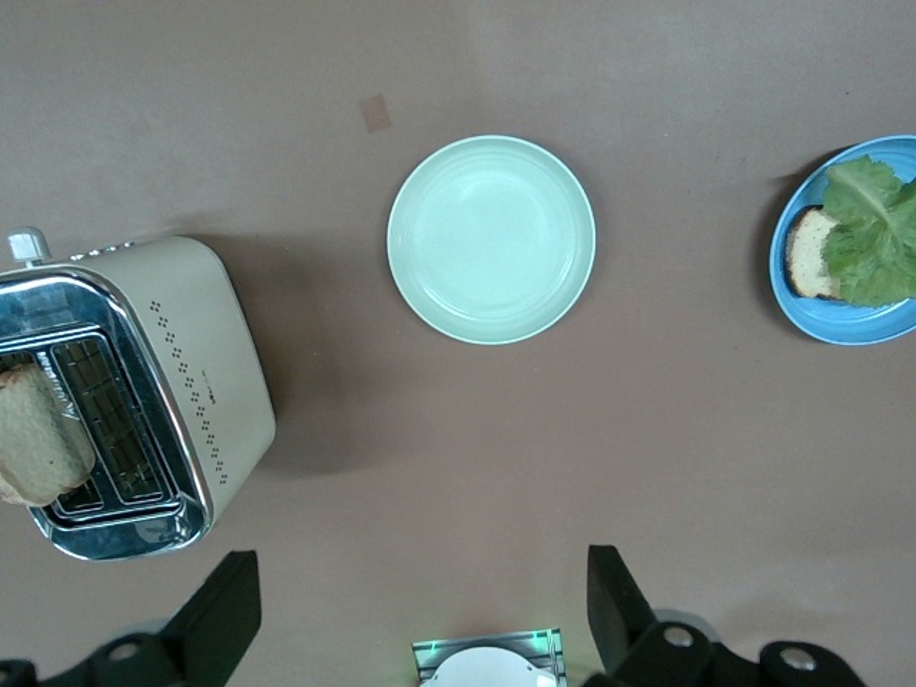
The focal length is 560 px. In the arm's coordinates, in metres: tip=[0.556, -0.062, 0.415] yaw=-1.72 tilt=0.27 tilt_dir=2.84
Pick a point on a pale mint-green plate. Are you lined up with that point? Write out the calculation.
Pale mint-green plate: pixel (491, 225)
Going straight down, the gripper lands at: (467, 268)
Gap right in the picture ≈ 0.024 m
Gap up in the picture ≈ 0.042 m
Picture right, in the arm's axes = (cos(yaw), sin(yaw)) = (cos(-1.72), sin(-1.72)) = (-0.149, -0.989)
Picture up, in the arm's axes = (-sin(yaw), cos(yaw)) = (0.989, -0.149)
Move = gap right × picture right + gap up × picture up = 0.024 × (-0.149, -0.989) + 0.042 × (0.989, -0.149) = (0.038, -0.030) m
Target = tip + move = (0.556, -0.062) + (0.038, -0.030) = (0.594, -0.092) m
Length of the move = √(0.038² + (-0.030)²) = 0.048 m
Lined up (within 0.02 m)? 0.048 ≥ 0.02, so no
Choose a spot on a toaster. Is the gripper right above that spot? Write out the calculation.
Toaster: pixel (135, 329)
Going straight down, the gripper lands at: (467, 268)
Gap right in the picture ≈ -0.239 m
Gap up in the picture ≈ -0.007 m
Picture right, in the arm's axes = (cos(yaw), sin(yaw)) = (cos(-1.72), sin(-1.72)) = (-0.149, -0.989)
Picture up, in the arm's axes = (-sin(yaw), cos(yaw)) = (0.989, -0.149)
Move = gap right × picture right + gap up × picture up = -0.239 × (-0.149, -0.989) + (-0.007) × (0.989, -0.149) = (0.029, 0.237) m
Target = tip + move = (0.556, -0.062) + (0.029, 0.237) = (0.585, 0.175) m
Length of the move = √(0.029² + 0.237²) = 0.239 m
Lined up (within 0.02 m)? 0.239 ≥ 0.02, so no
